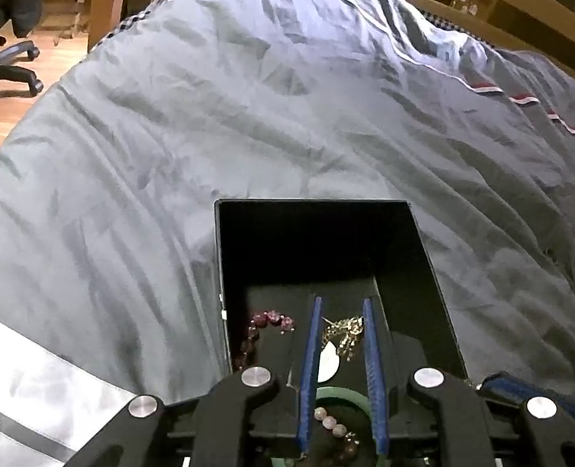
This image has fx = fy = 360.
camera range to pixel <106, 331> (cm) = 17.7
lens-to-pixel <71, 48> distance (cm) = 130.5
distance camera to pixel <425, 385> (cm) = 7.3
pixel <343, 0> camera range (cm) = 40.8
